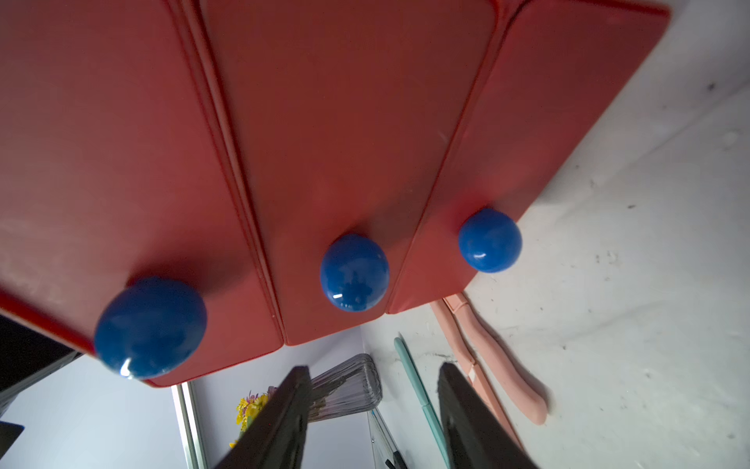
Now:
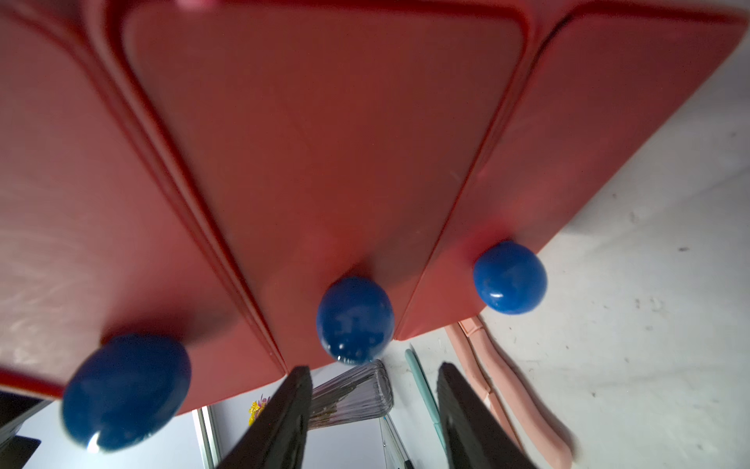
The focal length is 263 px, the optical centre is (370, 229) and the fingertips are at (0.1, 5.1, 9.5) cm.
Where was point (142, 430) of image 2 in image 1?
[164, 361]
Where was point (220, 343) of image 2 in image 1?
[231, 297]
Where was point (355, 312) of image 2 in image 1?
[356, 264]
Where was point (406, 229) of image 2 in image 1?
[400, 187]
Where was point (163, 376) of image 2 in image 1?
[183, 317]
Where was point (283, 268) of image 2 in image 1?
[291, 220]
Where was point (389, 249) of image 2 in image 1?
[384, 210]
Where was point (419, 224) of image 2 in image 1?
[412, 184]
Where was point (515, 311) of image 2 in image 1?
[495, 268]
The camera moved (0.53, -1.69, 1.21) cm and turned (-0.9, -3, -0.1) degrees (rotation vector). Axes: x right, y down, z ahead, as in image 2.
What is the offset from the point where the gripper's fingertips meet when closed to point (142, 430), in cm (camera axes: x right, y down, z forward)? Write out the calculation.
Same point in image 1: (164, 361)
Lens distortion: small
With the camera's turn undone = (164, 361) rotated by (0.9, 3, 0.1) degrees = (187, 351)
Disparity in y = 351 - 430 = -79 px
Pixels from centre = 351 - 229 = 122 px
Depth = (focal length * move down - pixels from centre * move ahead) / disparity = (263 * (-1.69) - 122 * 1.21) / (-79) = (-444.47 - 147.62) / (-79) = -592.09 / (-79) = 7.5 cm
Right of the camera ≈ -6.5 cm
Down from the camera ≈ 5.3 cm
From the fingertips = (right, down, depth) - fingertips = (-6.5, 5.3, 7.5) - (0.1, 5.1, 9.5) = (-6.6, 0.2, -2.0) cm
If I closed now, would that point be between the fingertips? no
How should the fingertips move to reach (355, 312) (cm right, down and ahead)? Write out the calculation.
Same point in image 1: (356, 264)
Lens distortion: small
With the camera's turn undone = (356, 264) rotated by (0.9, 3, 0.1) degrees = (370, 260)
Disparity in y = 260 - 312 = -52 px
Pixels from centre = 260 - 229 = 31 px
Depth = (focal length * move down - pixels from centre * move ahead) / disparity = (263 * (-1.69) - 31 * 1.21) / (-52) = (-444.47 - 37.51) / (-52) = -481.98 / (-52) = 9.3 cm
Right of the camera ≈ -0.5 cm
Down from the camera ≈ 2.7 cm
From the fingertips = (right, down, depth) - fingertips = (-0.5, 2.7, 9.3) - (0.1, 5.1, 9.5) = (-0.6, -2.4, -0.2) cm
If I closed now, would that point be between the fingertips? no
